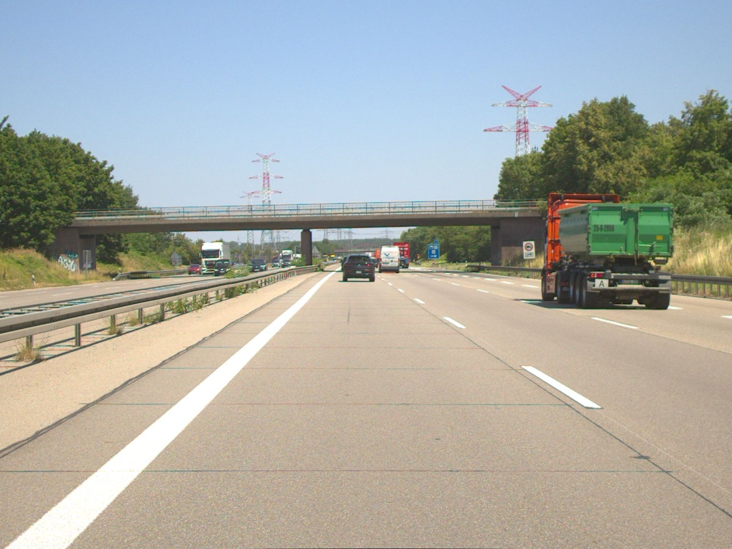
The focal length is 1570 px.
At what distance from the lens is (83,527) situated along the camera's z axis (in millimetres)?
8766

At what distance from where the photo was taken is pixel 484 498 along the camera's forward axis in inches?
389

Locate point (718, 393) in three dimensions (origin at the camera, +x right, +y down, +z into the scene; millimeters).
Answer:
(3964, 1333, 17617)

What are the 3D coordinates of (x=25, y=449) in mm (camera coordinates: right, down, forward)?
(-2644, 1351, 12179)

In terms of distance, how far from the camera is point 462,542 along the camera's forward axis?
8.34 m

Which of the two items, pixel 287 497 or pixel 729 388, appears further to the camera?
pixel 729 388

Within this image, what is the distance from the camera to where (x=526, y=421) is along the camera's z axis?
1452 centimetres

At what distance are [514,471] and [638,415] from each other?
14.2 feet

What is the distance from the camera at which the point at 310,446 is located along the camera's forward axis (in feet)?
40.8

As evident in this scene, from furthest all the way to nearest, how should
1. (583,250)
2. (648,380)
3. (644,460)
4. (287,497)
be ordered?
(583,250), (648,380), (644,460), (287,497)

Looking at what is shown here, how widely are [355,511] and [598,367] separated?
1235 centimetres

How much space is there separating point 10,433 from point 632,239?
3394 centimetres

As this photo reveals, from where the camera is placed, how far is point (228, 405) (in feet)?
52.6

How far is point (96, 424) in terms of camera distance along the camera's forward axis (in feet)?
45.7

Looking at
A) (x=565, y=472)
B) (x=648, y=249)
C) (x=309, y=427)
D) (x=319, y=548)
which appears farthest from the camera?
(x=648, y=249)

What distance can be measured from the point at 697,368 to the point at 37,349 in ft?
30.6

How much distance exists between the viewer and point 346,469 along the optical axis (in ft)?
37.0

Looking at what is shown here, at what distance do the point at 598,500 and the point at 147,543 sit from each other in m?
3.01

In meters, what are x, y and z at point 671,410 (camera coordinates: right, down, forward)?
(3.07, 1.35, 15.74)

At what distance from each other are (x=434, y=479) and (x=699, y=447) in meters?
2.94

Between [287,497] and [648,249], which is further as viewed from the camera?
[648,249]

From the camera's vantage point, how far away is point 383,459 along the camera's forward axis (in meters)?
11.7

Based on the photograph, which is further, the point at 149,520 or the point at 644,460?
the point at 644,460
